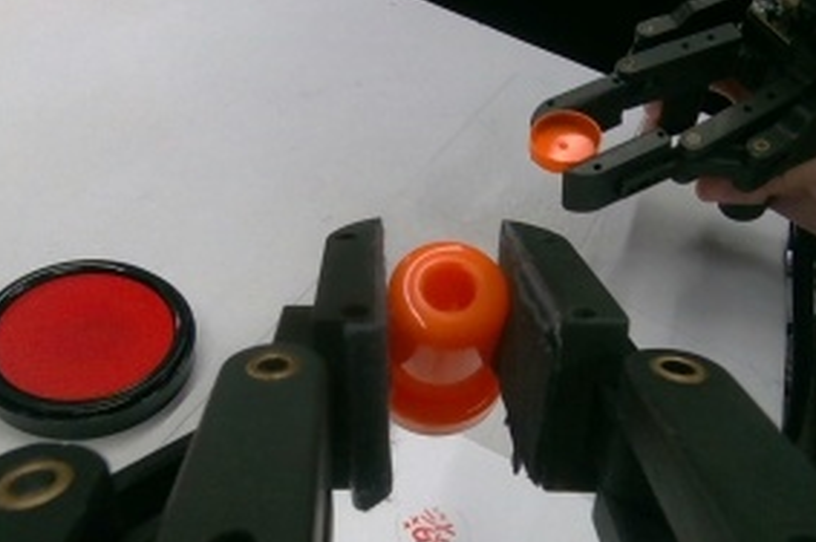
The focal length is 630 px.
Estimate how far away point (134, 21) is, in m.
0.372
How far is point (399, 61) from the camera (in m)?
0.411
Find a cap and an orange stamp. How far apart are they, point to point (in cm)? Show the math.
Cap: pixel (566, 139), depth ≈ 23.5 cm
Orange stamp: pixel (445, 335), depth ≈ 9.9 cm
Difference in the image plane ≈ 9.3 cm
Depth difference = 23.5 - 9.9 = 13.6 cm
Straight-line distance = sqrt(difference in the image plane^2 + depth difference^2) = sqrt(9.3^2 + 13.6^2) = 16.5 cm
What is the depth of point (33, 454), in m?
0.062
